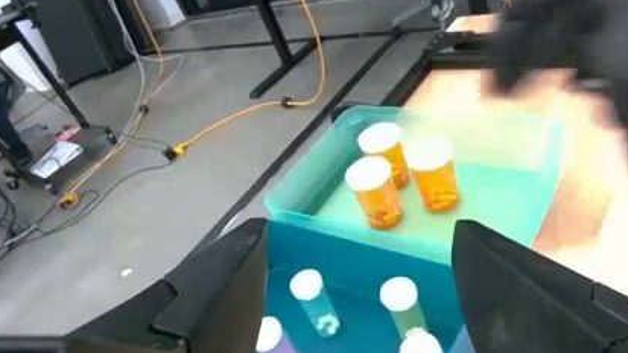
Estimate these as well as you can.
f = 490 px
The teal bin @ column 508, row 143, relative to the gripper: left side or right side?
Right
Checking alignment with the white cap @ column 368, row 172: does the arm go left or right?
Right
Tell me how much farther the gripper must advance to line up with the teal bin @ column 508, row 143. Measure in inches. Round it.
15 inches
How far forward of the tool tip is the white cap @ column 368, row 172, along the tool axis in inches? Round it.
14 inches
